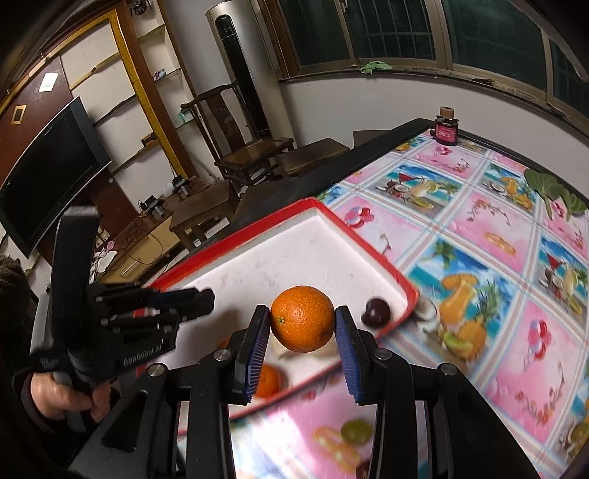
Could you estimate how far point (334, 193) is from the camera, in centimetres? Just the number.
36.1

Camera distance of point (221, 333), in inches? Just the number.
9.1

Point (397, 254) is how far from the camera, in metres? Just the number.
0.253

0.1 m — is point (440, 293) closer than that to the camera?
No

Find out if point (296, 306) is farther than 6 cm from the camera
Yes

